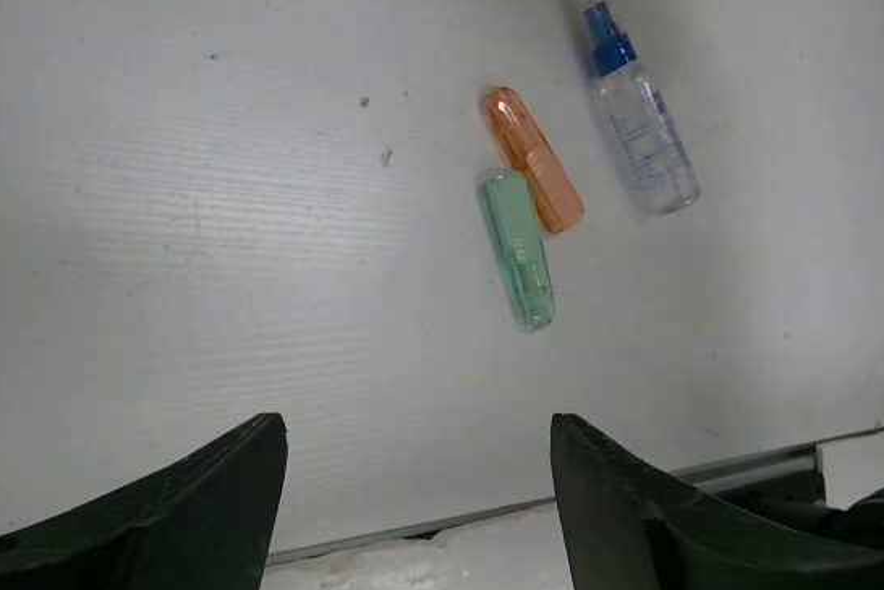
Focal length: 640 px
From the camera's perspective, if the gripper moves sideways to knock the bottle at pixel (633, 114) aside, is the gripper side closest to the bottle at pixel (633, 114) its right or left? right
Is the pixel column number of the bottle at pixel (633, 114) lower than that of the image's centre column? no
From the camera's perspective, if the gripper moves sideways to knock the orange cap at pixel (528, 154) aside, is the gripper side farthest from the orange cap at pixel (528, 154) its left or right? left
